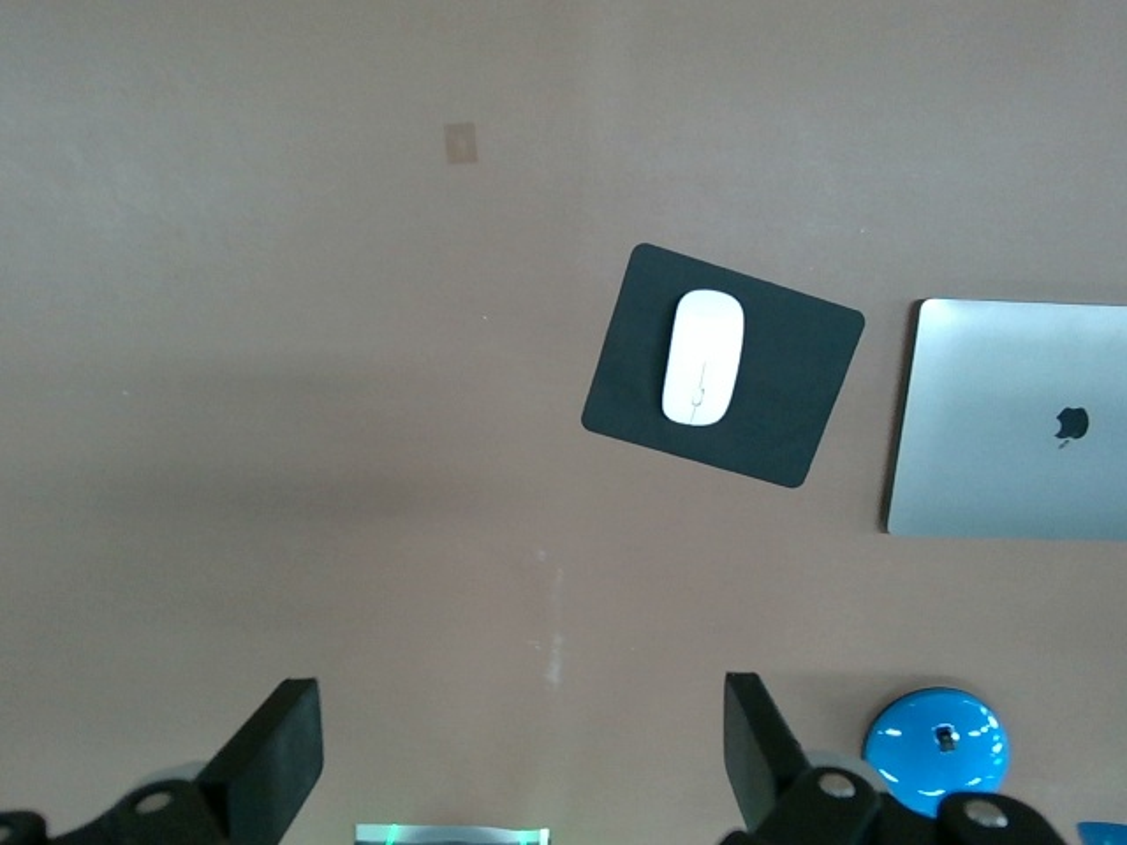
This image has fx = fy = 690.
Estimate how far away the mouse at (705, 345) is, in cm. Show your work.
Actual span: about 11.1 cm
Opposite edges: (693, 424), (715, 290)
Span in pixels = sqrt((715 - 693)^2 + (424 - 290)^2) = 136 px
Depth = focal length * actual span / span in pixels = 690 * 11.1 / 136 = 56.3 cm
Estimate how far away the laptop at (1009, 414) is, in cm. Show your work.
Actual span: about 21.2 cm
Opposite edges: (1006, 535), (1012, 301)
Span in pixels = sqrt((1012 - 1006)^2 + (535 - 301)^2) = 234 px
Depth = focal length * actual span / span in pixels = 690 * 21.2 / 234 = 62.5 cm
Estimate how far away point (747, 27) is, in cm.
52.1
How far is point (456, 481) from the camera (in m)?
0.597
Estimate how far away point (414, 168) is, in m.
0.537
